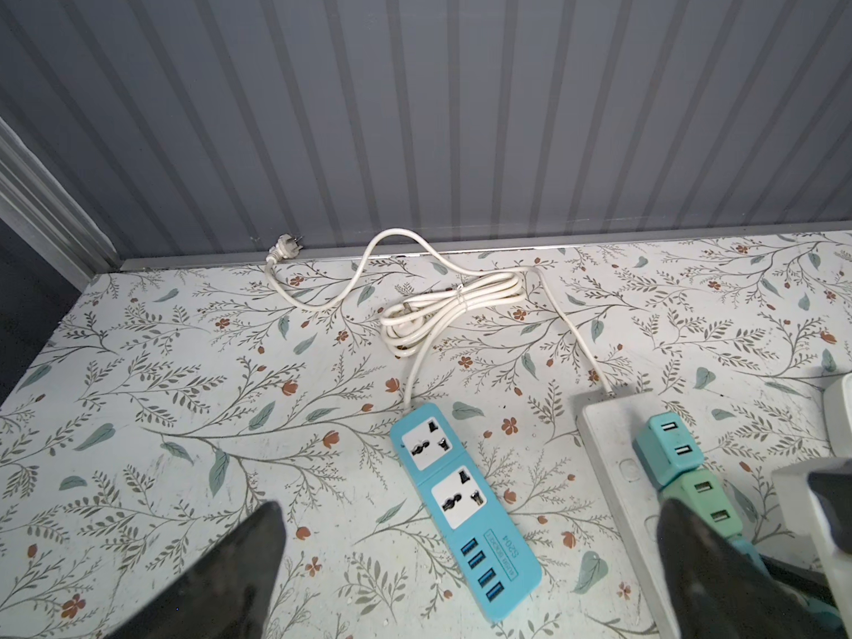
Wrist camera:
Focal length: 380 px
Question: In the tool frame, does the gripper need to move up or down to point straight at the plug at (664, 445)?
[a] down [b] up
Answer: [a] down

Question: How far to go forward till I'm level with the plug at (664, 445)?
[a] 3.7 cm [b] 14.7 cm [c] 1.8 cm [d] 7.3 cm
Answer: [b] 14.7 cm

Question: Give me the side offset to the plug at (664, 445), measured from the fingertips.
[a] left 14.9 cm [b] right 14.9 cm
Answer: [b] right 14.9 cm

